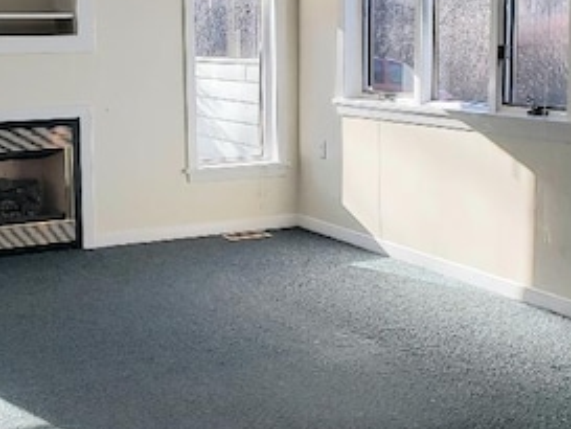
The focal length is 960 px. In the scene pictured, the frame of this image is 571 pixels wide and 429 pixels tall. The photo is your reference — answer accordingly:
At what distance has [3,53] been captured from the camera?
547 cm

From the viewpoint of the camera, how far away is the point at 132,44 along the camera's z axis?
5.84 meters

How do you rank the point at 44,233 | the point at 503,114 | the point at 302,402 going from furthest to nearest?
the point at 44,233 > the point at 503,114 > the point at 302,402

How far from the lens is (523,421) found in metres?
3.37

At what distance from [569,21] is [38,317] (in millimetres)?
2798

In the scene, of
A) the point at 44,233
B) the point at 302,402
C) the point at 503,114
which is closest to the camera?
the point at 302,402

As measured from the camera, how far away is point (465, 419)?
11.1ft

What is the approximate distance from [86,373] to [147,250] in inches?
84.5

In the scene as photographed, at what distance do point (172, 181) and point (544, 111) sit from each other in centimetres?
249

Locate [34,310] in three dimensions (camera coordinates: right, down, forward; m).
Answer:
(-1.22, 0.46, 4.61)

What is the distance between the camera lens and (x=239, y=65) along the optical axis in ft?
20.6

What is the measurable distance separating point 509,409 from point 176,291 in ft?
6.56

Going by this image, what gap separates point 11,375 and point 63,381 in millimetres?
227

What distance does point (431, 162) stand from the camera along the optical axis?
5283 mm

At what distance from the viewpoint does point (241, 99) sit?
633 centimetres

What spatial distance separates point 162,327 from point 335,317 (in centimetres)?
81

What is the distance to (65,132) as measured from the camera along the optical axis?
5749mm

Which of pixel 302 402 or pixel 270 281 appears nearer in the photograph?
pixel 302 402

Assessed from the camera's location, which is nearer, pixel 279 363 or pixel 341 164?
pixel 279 363

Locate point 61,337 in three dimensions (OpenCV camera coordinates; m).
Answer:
(-0.99, 0.54, 4.21)

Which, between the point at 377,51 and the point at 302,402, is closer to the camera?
the point at 302,402

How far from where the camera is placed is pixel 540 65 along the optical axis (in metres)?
4.62

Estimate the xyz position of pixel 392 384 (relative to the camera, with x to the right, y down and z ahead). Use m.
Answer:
(0.39, 0.63, 3.71)
